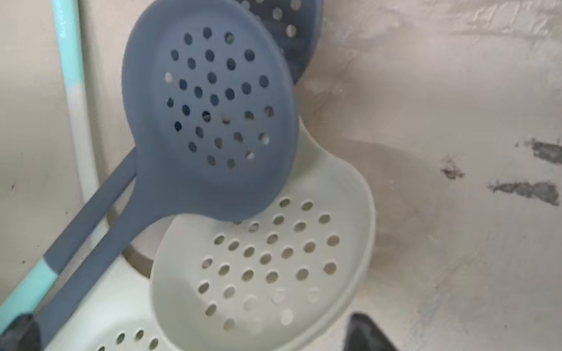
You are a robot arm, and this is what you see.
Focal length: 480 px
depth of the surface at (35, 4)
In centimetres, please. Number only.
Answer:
33.2
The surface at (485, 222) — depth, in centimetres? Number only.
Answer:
23.4
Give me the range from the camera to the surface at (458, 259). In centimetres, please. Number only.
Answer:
23.3
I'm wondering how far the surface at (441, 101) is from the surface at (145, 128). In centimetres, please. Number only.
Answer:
14.9
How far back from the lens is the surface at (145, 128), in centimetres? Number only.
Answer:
25.0
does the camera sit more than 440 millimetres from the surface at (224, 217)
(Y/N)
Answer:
N
